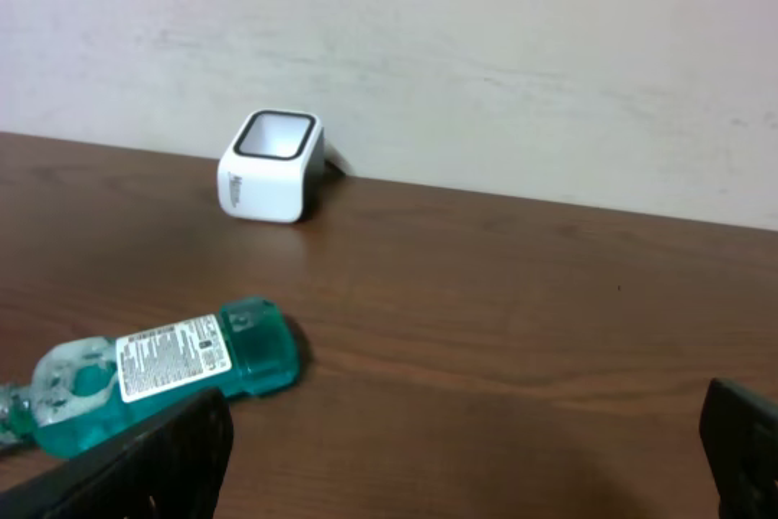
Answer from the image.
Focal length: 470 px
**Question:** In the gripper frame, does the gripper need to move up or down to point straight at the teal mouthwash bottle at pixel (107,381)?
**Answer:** Down

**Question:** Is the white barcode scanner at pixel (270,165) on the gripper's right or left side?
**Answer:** Left

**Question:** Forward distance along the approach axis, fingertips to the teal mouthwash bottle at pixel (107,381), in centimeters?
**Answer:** About 12.8 cm

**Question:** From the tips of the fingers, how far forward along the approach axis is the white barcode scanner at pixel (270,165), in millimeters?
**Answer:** About 386 mm

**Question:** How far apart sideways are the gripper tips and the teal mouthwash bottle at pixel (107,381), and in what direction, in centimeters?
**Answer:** 19.1 cm left

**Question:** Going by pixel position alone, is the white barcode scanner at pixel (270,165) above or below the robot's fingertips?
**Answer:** Above

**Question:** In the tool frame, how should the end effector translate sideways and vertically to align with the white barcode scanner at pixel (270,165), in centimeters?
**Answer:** 18.8 cm left, 3.8 cm down

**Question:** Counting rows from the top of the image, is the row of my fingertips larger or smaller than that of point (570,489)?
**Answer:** Smaller

